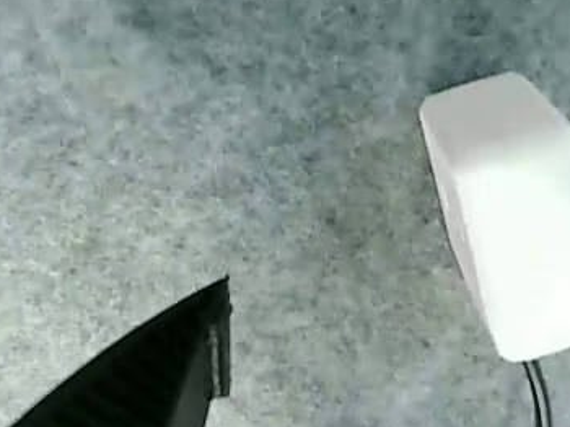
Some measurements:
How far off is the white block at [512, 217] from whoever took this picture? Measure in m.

0.116m

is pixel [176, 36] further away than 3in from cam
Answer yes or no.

yes

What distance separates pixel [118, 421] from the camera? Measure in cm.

9.6cm

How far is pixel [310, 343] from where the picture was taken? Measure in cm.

16.7cm

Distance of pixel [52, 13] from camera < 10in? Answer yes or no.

yes

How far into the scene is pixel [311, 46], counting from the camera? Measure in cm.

13.3cm

